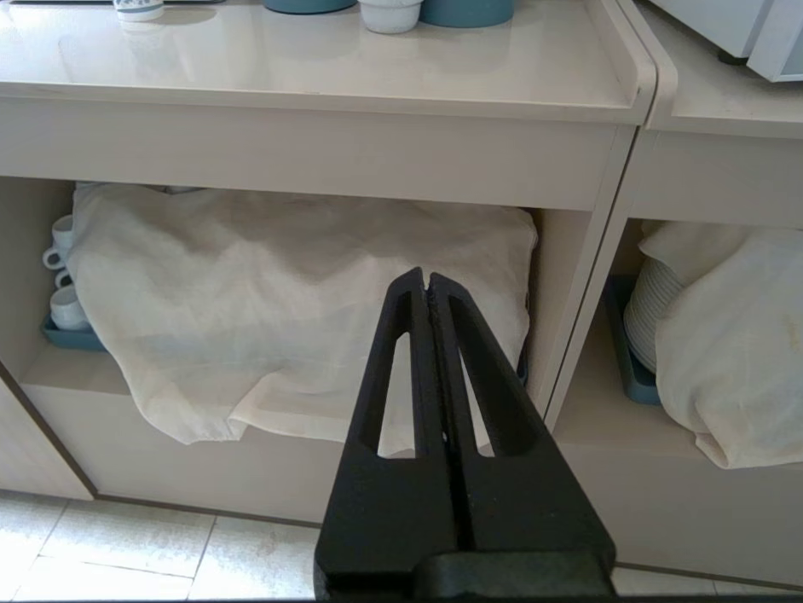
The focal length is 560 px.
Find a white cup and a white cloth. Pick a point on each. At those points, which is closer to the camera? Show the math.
White cup: pixel (68, 316), depth ~ 90.3 cm
White cloth: pixel (231, 280), depth ~ 80.3 cm
Compare the depths: 80.3 < 90.3
Answer: white cloth
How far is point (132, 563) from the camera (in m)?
1.075
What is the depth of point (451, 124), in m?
0.482
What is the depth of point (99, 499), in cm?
112.7
